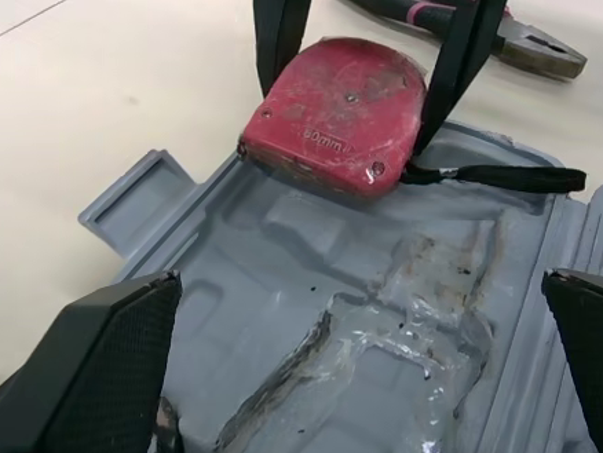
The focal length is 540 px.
distance from camera to the surface at x=331, y=150 = 0.19 m
range to the surface at x=481, y=44 = 0.19 m
range to the surface at x=355, y=94 = 0.20 m
z offset the surface at x=448, y=266 from the surface at x=488, y=431 = 0.06 m
camera range to the surface at x=315, y=198 = 0.21 m
the surface at x=361, y=446 z distance from camera = 0.15 m
